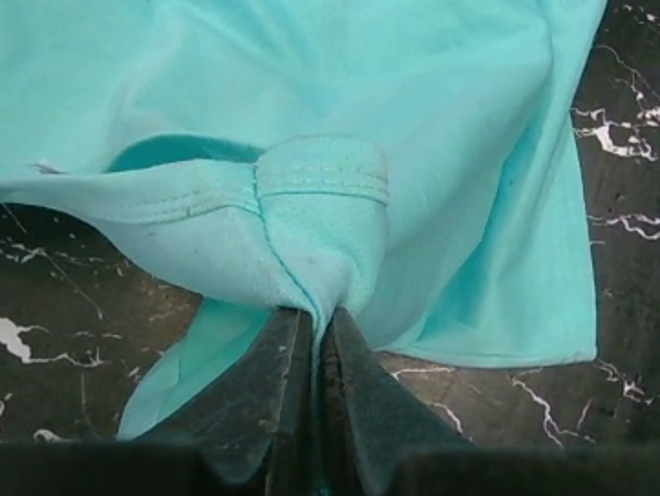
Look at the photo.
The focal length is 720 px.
[INFO] pixel column 50, row 306 depth value (cm): 32.8
[INFO] depth reading for pixel column 615, row 26 (cm): 37.8
[INFO] depth reading for pixel column 496, row 465 (cm): 3.4
